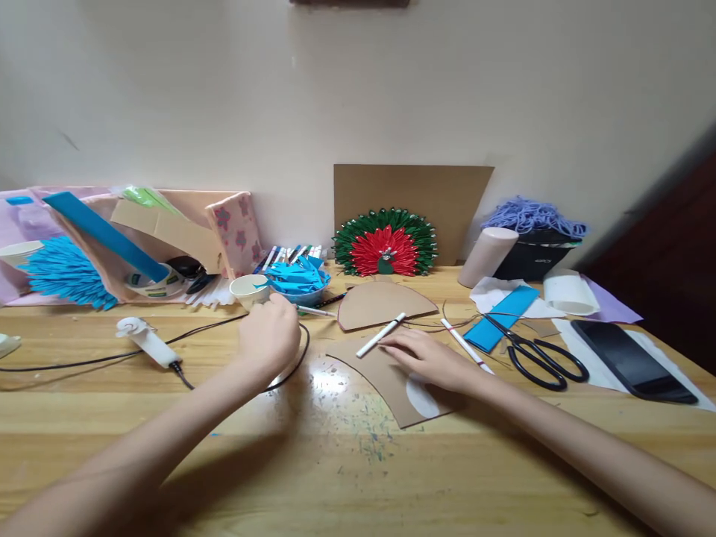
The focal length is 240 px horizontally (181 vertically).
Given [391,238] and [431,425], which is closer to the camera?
[431,425]

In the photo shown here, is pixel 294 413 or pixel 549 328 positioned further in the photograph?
pixel 549 328

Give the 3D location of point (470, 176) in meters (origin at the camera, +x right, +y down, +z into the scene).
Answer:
(0.223, -0.244, 0.474)

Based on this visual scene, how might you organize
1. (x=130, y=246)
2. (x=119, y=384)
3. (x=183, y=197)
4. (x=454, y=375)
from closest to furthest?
(x=454, y=375) < (x=119, y=384) < (x=130, y=246) < (x=183, y=197)

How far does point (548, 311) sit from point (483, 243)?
0.22 meters

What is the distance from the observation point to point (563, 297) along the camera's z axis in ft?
1.63

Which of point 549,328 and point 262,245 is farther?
point 262,245

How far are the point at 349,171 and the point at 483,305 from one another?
44.1 cm

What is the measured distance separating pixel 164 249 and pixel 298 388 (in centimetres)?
51.4

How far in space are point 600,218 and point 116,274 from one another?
113.8 cm

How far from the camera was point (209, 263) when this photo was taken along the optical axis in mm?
418

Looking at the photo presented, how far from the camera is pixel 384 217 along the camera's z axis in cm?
51.7

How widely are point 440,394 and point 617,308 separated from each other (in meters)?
0.45

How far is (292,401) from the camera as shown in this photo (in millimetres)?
308

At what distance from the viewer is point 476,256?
1.588 ft

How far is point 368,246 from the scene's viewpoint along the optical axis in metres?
0.54

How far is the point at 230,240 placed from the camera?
0.41 metres

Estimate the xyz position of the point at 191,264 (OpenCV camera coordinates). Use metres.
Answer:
(-0.375, -0.012, 0.512)

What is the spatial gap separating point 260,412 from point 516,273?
761 mm

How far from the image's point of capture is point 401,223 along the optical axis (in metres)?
0.52

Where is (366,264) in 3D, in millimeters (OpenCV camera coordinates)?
(20, -14, 555)

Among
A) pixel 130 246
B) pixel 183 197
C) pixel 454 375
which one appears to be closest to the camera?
pixel 454 375

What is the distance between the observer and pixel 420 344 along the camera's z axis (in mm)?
316
